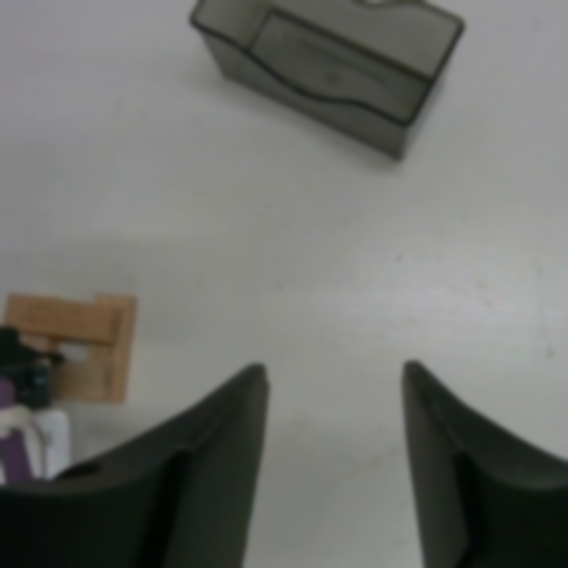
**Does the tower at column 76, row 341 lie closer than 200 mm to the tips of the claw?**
nope

